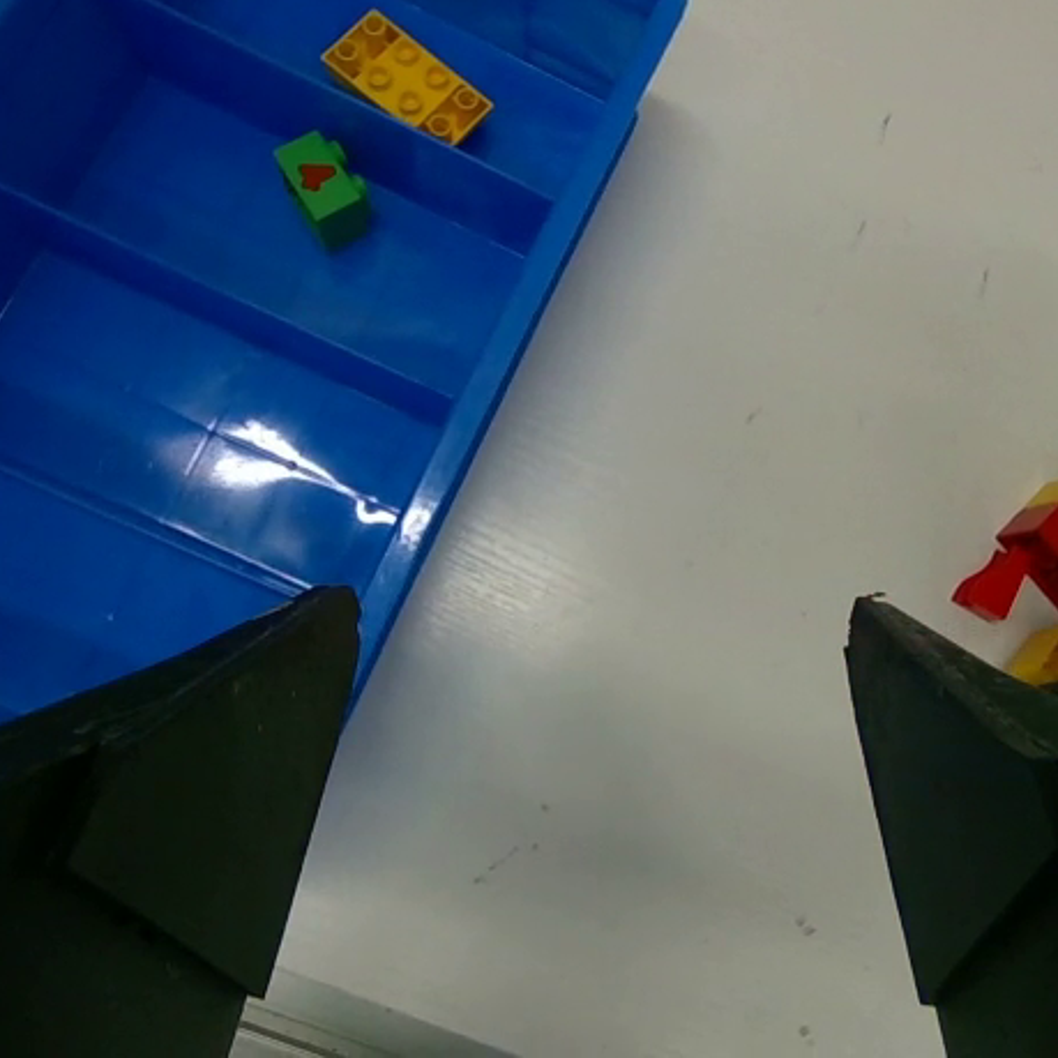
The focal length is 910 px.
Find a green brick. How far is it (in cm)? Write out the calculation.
Pixel: (328, 194)
Edge pixels: (299, 203), (351, 173)
Apparent span = √((351 − 299)² + (203 − 173)²) = 60 px
True span ≈ 2.2 cm
Distance = focal length × true span / apparent span = 910 × 2.2 / 60 = 33.4 cm
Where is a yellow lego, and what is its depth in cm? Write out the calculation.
Pixel: (381, 61)
Edge pixels: (345, 34), (467, 132)
Apparent span = √((467 − 345)² + (132 − 34)²) = 156 px
True span ≈ 6.2 cm
Distance = focal length × true span / apparent span = 910 × 6.2 / 156 = 36.2 cm
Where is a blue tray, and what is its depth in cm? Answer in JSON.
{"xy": [176, 413], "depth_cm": 34.7}
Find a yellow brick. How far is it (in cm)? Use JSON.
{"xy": [1052, 655], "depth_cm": 38.3}
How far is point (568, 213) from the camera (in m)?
0.301
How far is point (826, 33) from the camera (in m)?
0.424
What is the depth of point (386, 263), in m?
0.368
